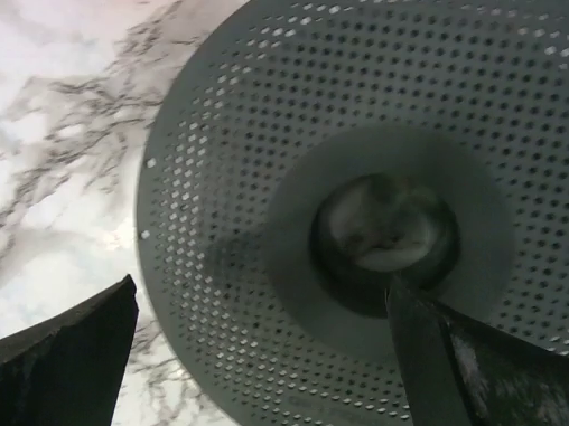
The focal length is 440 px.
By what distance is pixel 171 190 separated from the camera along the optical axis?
174mm

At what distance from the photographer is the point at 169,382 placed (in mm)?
270

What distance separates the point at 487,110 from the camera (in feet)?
0.473

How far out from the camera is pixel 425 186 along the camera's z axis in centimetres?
15.4

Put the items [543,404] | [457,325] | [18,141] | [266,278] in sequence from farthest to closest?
[18,141]
[266,278]
[457,325]
[543,404]

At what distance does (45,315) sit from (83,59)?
16.5cm

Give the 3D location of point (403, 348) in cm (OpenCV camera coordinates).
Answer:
(3.6, 4.1, 13.2)

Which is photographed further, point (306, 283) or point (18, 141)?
point (18, 141)

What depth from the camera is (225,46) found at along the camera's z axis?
159mm

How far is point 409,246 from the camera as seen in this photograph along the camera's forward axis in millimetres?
223

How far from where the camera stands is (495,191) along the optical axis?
0.148 metres

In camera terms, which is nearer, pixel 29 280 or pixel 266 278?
pixel 266 278

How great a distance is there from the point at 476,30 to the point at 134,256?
209mm

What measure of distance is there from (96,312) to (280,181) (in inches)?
3.09

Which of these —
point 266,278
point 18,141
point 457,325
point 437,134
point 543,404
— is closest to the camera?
point 543,404

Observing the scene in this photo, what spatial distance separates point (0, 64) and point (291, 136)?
20.6 cm

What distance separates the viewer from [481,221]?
0.496 feet

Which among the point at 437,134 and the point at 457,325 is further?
the point at 437,134

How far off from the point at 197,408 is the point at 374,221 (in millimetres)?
161

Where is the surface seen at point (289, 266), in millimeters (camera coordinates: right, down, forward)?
(2, 21, 168)

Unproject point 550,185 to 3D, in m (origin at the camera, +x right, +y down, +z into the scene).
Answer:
(0.087, -0.009, 0.144)

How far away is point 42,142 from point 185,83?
14.5 centimetres

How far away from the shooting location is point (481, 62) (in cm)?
14.2
